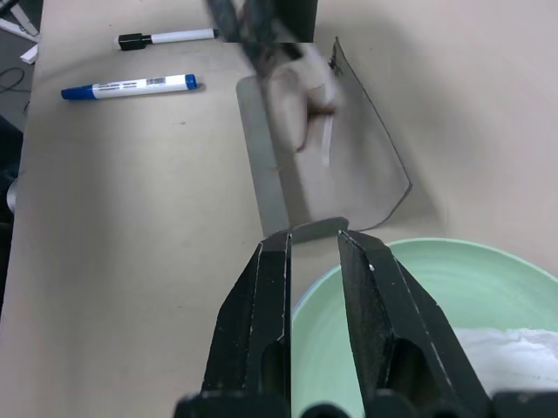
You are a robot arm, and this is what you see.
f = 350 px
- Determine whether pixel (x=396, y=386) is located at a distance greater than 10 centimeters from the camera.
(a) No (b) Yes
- (a) No
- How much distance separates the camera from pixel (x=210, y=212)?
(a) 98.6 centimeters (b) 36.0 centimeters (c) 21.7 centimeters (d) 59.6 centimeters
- (c) 21.7 centimeters
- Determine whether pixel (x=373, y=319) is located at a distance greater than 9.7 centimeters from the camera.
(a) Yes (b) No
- (b) No
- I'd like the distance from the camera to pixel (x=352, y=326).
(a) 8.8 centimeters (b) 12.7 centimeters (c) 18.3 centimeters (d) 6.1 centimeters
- (a) 8.8 centimeters
